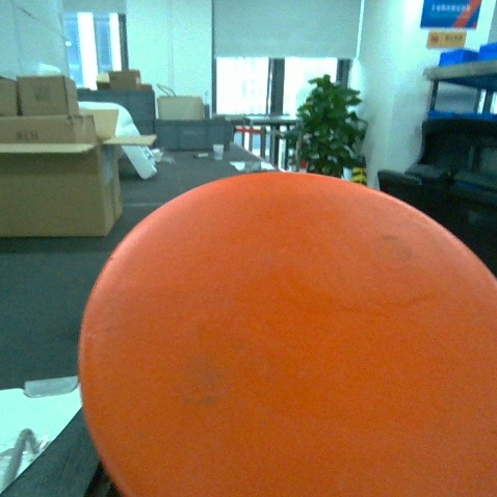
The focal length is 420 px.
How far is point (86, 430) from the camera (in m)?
0.067
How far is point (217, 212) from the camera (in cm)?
7.6
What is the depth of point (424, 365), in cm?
6.2
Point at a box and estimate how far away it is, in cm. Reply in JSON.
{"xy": [45, 96], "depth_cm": 104.7}
